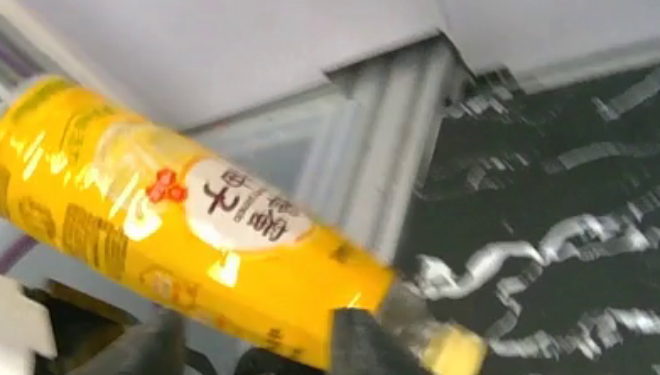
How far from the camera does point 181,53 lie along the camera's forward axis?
0.557 meters

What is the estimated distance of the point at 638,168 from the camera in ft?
1.125

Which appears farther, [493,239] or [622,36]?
[622,36]

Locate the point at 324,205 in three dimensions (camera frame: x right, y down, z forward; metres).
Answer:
(-0.004, 0.012, 0.459)

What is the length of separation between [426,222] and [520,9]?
5.80 inches

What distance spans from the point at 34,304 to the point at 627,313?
234mm

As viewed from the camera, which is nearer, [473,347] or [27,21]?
[473,347]

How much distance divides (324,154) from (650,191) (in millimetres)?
219

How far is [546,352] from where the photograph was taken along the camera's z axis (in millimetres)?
310

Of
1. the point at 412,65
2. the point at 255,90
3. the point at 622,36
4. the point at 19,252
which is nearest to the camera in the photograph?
the point at 622,36

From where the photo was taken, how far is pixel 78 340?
0.888 ft

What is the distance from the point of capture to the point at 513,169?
0.386 meters

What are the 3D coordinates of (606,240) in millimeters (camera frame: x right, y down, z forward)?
(122, 24, 328)

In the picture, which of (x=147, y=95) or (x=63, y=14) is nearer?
(x=63, y=14)

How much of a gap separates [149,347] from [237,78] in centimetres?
45.2

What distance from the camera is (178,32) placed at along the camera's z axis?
21.26 inches

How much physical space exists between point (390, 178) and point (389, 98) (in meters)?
0.074

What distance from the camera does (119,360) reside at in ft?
0.402

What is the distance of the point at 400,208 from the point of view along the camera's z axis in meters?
0.417

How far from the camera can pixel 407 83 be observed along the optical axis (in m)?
0.489

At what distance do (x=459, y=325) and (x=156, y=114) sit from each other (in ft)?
1.234

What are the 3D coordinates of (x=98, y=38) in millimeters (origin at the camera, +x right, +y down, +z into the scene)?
(-179, -115, 564)

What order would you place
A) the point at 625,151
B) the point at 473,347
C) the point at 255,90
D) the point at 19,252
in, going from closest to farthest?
the point at 473,347, the point at 625,151, the point at 255,90, the point at 19,252
